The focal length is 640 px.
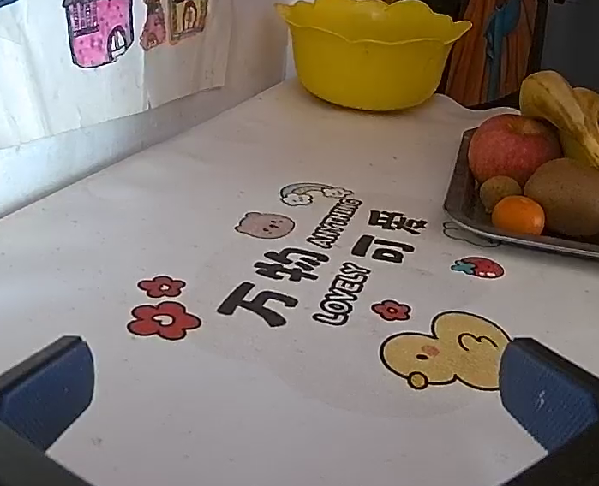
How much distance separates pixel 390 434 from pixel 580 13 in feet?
6.72

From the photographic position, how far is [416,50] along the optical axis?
24.57 inches

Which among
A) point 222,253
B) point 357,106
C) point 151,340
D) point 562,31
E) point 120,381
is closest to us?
point 120,381

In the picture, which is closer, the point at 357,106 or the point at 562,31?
the point at 357,106

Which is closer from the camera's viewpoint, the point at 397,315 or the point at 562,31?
the point at 397,315

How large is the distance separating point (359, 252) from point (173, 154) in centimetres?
19.9

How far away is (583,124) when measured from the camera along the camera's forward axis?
398 millimetres

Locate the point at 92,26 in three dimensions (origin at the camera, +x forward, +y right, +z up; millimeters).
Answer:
(388, -138, 141)

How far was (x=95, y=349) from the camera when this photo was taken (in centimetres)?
24.4

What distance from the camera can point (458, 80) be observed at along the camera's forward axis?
117.0 cm

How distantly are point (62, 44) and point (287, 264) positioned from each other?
0.20m

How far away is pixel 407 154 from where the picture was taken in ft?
1.83

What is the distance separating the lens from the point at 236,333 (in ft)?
0.88

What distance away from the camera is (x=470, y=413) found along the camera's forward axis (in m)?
0.23

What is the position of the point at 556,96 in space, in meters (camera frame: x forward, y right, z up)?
(0.409, 0.179, 0.100)

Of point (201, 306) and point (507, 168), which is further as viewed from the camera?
point (507, 168)

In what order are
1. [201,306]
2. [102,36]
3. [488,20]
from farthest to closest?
[488,20] → [102,36] → [201,306]

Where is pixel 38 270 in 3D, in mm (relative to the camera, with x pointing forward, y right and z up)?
(292, -127, -15)

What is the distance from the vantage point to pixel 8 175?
34.9 centimetres

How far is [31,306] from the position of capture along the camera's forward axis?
10.41 inches

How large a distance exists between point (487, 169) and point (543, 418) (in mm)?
368

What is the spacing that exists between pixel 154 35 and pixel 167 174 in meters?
0.12
